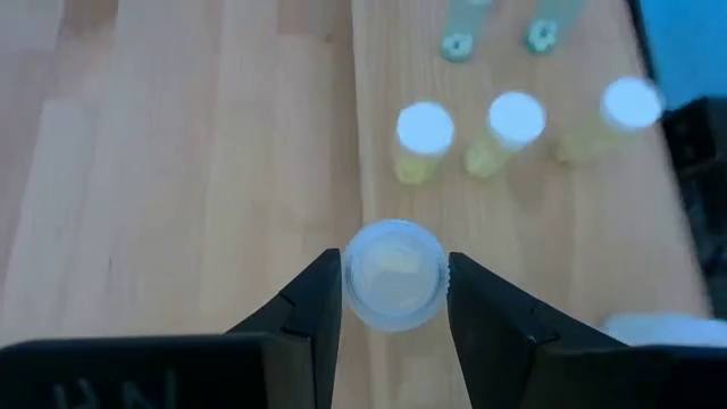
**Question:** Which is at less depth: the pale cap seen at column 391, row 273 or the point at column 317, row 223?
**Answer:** the pale cap seen at column 391, row 273

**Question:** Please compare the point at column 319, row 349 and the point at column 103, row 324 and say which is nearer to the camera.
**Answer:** the point at column 319, row 349

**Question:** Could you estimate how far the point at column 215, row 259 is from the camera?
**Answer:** approximately 26.7 cm

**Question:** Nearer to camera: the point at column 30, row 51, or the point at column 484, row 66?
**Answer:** the point at column 484, row 66

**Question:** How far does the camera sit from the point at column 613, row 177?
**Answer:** approximately 23.0 cm

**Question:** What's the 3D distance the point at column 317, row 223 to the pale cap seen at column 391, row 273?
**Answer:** approximately 17.6 cm

